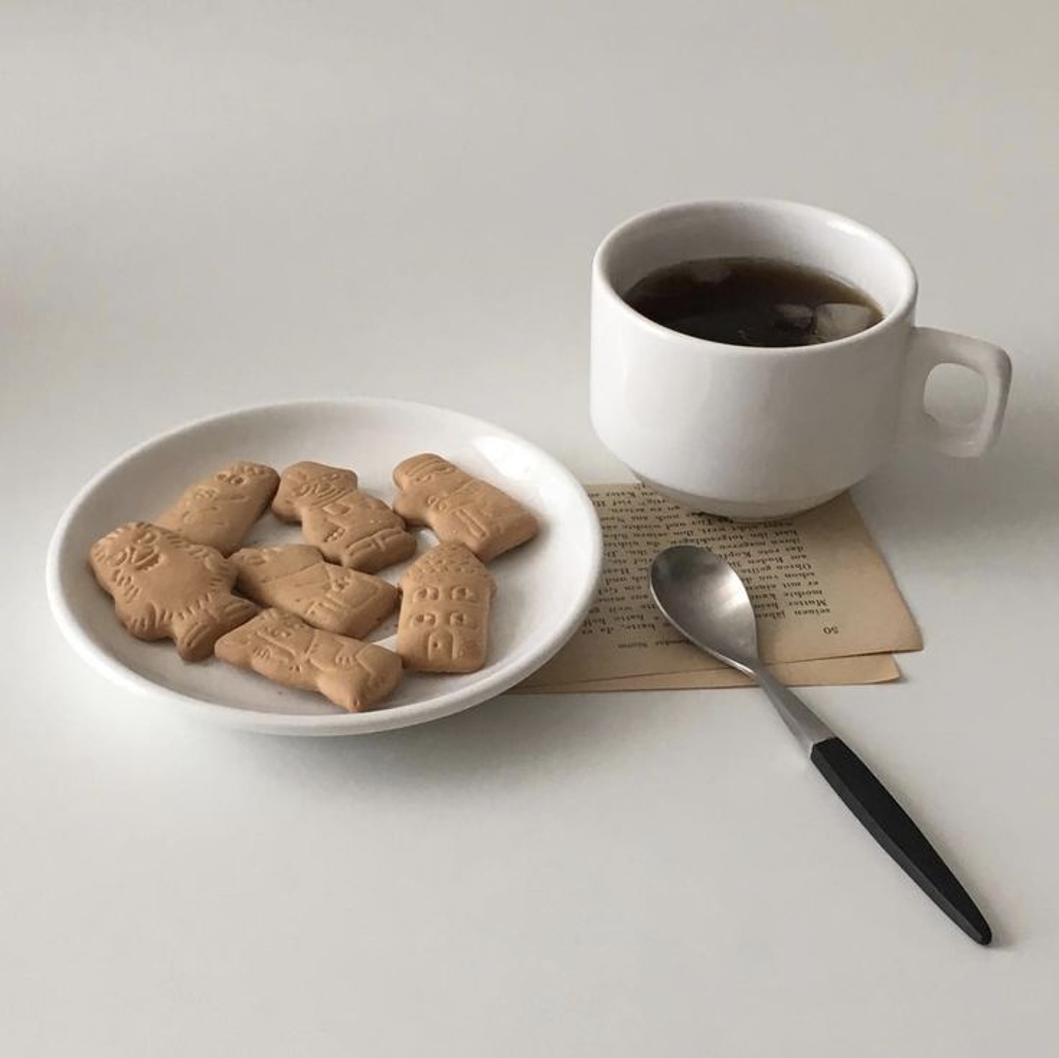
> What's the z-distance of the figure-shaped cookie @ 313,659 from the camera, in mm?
I'd say 639mm.
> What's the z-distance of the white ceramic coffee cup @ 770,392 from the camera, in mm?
I'd say 678mm.
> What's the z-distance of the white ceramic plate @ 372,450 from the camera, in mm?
I'd say 748mm.
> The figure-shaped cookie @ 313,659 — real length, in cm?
Estimated 4.8cm.
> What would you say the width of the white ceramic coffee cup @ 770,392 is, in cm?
Best guess: 9.0cm.
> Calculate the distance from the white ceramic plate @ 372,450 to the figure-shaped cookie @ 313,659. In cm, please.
Approximately 12.4cm.
